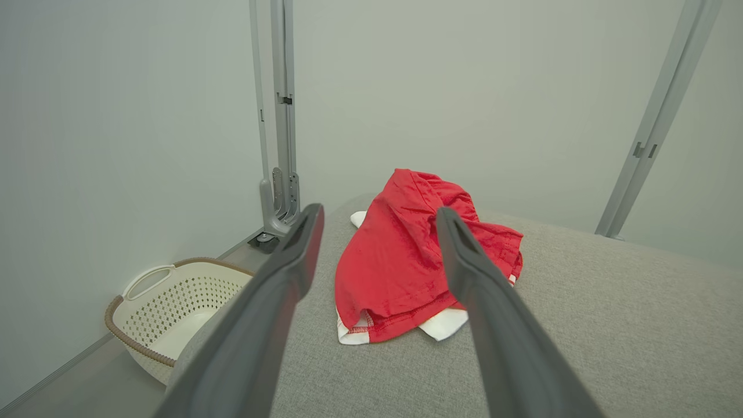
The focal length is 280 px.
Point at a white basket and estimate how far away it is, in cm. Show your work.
Pixel: (155, 318)
Edges: (130, 353), (206, 258)
Apparent size = √((206 − 130)² + (353 − 258)²) = 122 px
Real size ≈ 24.3 cm
Distance from the camera = focal length × real size / apparent size = 280 × 24.3 / 122 = 55.8 cm
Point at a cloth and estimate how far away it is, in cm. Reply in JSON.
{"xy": [393, 295], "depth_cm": 28.6}
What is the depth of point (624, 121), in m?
0.63
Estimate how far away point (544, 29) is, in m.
0.61
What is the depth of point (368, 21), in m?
0.72
